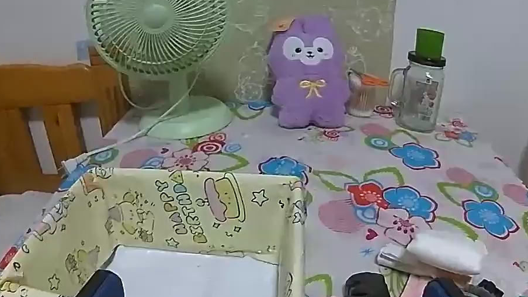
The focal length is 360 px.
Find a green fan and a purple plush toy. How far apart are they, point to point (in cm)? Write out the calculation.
Green fan: pixel (157, 0), depth: about 44.1 cm
Purple plush toy: pixel (307, 56), depth: about 61.2 cm
Gap across the image: about 22.3 cm
Depth gap = 61.2 - 44.1 = 17.1 cm
Total distance = sqrt(gap across the image^2 + depth gap^2) = sqrt(22.3^2 + 17.1^2) = 28.1 cm
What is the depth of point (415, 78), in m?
0.596
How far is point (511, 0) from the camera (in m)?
0.620
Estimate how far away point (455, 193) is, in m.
0.452
